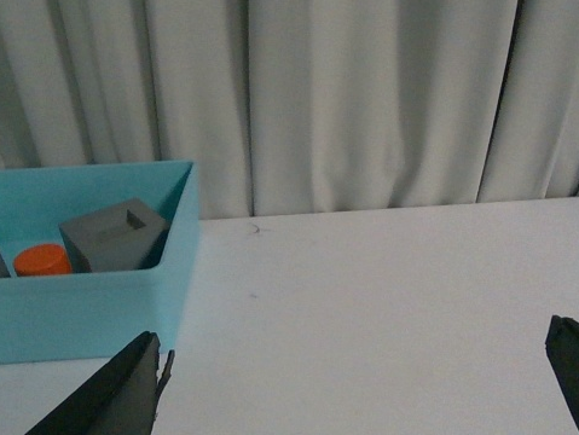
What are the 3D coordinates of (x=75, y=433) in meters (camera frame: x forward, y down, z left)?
(0.070, 0.032, 0.031)

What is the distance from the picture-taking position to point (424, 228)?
2.065 ft

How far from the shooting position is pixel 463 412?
385 millimetres

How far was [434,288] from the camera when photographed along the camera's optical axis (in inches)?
20.62

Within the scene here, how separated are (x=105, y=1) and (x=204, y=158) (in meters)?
0.207

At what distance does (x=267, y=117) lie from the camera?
588mm

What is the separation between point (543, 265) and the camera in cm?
55.4

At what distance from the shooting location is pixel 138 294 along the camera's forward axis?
1.325 feet

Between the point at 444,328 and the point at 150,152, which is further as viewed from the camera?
the point at 150,152

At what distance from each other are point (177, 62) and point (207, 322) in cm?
29.1

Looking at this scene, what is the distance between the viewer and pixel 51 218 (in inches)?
24.32

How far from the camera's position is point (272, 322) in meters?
0.486

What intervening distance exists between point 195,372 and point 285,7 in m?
0.383

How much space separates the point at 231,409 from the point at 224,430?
2.0cm

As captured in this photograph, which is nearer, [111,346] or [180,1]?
[111,346]

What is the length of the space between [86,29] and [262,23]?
7.59 inches

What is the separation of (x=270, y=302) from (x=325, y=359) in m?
0.098

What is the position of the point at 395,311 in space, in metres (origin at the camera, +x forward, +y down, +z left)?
(0.495, 0.097, -0.110)

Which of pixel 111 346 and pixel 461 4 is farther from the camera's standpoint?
pixel 461 4

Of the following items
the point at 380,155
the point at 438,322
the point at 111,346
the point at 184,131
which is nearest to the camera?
the point at 111,346

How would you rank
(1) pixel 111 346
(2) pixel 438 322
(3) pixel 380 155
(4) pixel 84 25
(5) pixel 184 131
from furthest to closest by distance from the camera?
(3) pixel 380 155 > (5) pixel 184 131 > (4) pixel 84 25 > (2) pixel 438 322 > (1) pixel 111 346

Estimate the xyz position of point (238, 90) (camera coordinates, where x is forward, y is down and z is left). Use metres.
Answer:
(0.584, -0.153, 0.061)

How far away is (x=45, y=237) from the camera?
2.065ft
